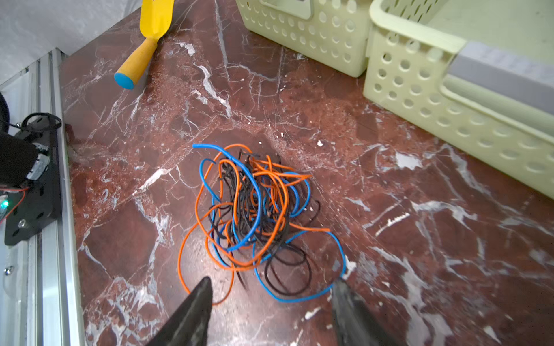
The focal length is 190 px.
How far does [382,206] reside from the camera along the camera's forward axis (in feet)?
0.543

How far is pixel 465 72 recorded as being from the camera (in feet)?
0.366

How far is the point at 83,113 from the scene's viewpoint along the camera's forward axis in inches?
12.53

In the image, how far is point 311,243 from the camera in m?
0.168

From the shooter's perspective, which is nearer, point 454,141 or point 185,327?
point 185,327

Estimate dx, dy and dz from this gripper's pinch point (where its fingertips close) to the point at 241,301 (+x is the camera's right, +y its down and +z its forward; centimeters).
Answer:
(-2.5, 5.0, 7.0)

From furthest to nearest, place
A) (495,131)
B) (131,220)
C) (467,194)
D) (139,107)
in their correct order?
1. (139,107)
2. (131,220)
3. (467,194)
4. (495,131)

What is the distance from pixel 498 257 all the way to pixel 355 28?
7.75 inches

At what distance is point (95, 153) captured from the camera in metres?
0.276

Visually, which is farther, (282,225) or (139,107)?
(139,107)

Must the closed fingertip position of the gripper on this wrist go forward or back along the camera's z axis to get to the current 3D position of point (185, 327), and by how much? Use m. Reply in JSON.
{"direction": "back", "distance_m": 0.032}

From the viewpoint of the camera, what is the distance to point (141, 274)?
7.66 inches

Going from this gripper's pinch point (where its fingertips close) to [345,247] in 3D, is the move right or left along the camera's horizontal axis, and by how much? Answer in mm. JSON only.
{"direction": "right", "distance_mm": 61}

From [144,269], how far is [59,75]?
44.4 cm

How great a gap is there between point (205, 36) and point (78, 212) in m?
0.297

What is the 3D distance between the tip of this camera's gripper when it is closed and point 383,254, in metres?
0.106

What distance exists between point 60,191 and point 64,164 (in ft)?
0.141

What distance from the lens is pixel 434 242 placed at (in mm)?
149

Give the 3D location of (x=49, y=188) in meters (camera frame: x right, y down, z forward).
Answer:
(-0.292, 0.018, 0.256)

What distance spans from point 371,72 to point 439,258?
0.495 feet

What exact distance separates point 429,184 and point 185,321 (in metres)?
0.193

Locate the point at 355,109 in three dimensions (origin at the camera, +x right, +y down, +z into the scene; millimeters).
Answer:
(89, -64, 205)

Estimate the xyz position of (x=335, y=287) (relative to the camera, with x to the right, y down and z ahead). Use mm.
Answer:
(28, 45, 84)

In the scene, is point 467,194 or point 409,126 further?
point 409,126

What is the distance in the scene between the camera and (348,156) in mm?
188

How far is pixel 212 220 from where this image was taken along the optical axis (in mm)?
196

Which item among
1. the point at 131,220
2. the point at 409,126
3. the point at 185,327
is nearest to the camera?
the point at 185,327
